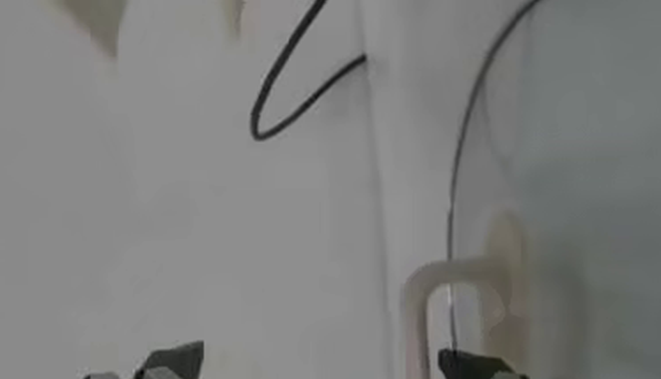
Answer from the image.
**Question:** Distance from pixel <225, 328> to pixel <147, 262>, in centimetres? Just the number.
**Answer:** 9.7

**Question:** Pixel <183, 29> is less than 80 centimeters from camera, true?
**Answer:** Yes.

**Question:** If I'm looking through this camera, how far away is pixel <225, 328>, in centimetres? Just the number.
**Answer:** 54.9

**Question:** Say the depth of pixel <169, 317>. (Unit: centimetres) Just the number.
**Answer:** 54.0

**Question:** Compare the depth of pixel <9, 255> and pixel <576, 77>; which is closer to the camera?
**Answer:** pixel <576, 77>

